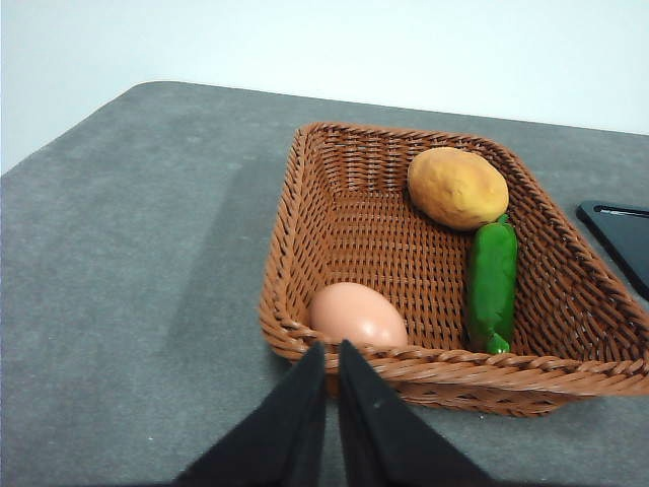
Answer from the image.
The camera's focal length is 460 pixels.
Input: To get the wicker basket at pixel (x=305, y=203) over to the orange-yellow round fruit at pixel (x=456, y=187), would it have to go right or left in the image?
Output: Right.
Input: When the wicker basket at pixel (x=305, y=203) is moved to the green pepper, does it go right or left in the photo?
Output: Right.
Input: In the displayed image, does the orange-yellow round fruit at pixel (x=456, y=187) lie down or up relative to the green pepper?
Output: Up.
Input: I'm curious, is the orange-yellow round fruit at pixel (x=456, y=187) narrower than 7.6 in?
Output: Yes.
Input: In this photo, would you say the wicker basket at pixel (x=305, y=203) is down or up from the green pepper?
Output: Up.
